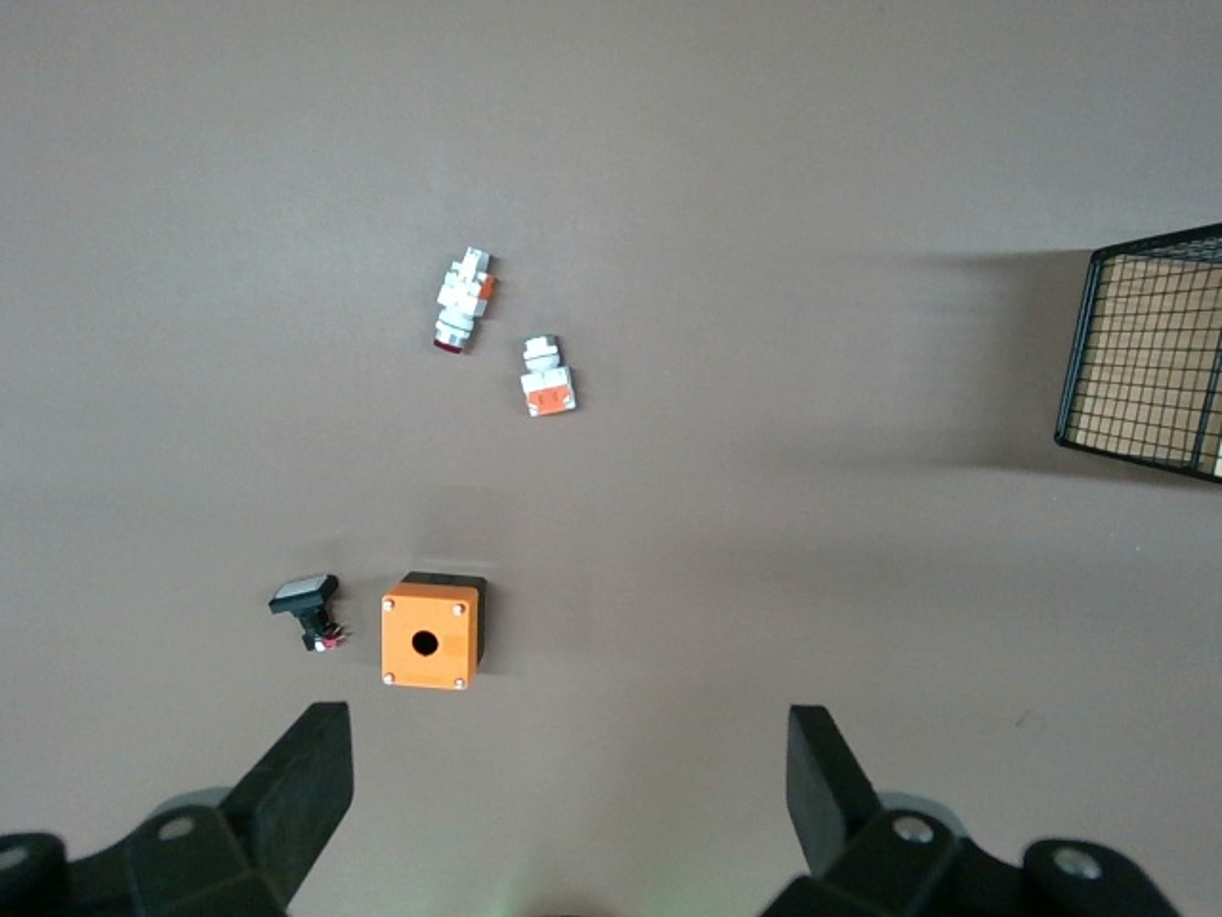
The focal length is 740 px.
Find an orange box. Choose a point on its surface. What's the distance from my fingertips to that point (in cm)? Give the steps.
Where the fingertips would meet: pixel (570, 746), depth ≈ 16.4 cm
Orange box: pixel (430, 610), depth ≈ 59.5 cm
Forward = object depth - fingertip depth = 59.5 - 16.4 = 43.1 cm
Right of the fingertips ≈ -14.0 cm
Down from the fingertips ≈ 5.3 cm
Distance = sqrt(forward^2 + right^2 + down^2) = sqrt(43.1^2 + (-14.0)^2 + 5.3^2) = 45.6 cm
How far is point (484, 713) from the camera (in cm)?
67.3
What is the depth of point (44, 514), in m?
0.658
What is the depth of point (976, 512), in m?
0.622
